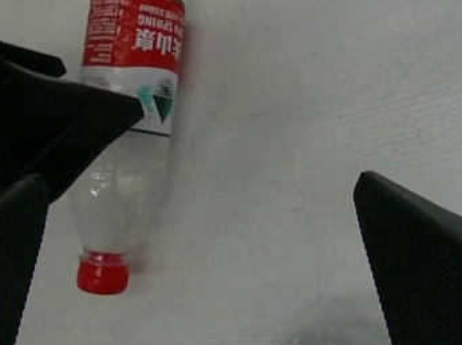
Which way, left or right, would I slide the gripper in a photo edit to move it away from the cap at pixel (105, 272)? right
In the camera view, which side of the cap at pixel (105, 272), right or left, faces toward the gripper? right
